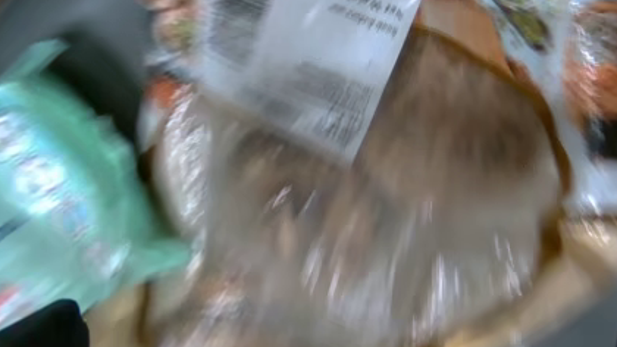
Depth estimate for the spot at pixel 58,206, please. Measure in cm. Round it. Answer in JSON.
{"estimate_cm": 15}
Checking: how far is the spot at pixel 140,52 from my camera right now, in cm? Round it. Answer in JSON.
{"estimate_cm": 15}
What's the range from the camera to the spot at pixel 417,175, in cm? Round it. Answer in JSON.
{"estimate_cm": 12}
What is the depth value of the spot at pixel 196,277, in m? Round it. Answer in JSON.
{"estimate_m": 0.15}
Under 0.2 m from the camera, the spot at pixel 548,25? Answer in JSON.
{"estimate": true}
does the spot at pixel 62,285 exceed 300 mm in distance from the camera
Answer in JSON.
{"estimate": false}
